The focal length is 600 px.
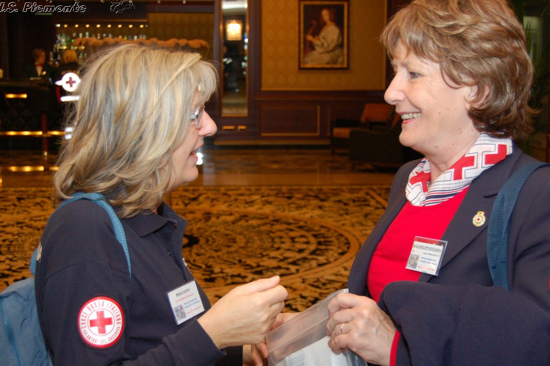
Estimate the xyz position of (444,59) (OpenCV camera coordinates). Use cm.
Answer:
(43, -32, 154)

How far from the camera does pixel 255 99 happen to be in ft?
45.0

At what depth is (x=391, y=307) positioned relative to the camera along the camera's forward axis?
1.29m

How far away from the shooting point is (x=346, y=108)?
13711 mm

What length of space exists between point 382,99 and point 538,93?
26.1 ft

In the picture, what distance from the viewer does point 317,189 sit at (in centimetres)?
851

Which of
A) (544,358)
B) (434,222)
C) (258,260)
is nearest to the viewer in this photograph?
(544,358)

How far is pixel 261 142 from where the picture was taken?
13.7 meters

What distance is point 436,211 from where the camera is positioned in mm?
1574

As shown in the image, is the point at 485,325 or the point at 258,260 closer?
the point at 485,325

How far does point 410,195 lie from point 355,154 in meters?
8.79

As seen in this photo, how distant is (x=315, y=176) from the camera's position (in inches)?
380

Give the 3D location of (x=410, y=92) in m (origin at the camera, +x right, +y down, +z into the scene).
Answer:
(0.37, -0.24, 1.61)

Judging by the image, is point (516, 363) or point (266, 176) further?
point (266, 176)

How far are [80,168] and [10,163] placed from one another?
10344mm

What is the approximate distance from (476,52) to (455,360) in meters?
0.77

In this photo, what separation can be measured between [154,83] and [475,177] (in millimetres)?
831

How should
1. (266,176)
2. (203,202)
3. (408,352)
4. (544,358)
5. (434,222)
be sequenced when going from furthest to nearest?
(266,176), (203,202), (434,222), (408,352), (544,358)

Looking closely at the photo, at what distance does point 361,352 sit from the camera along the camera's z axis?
4.38ft

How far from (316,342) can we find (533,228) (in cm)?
54

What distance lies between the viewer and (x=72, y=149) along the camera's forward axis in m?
1.49

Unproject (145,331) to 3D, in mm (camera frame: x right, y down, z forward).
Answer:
(-292, 334, 1354)

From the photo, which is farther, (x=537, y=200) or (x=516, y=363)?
(x=537, y=200)
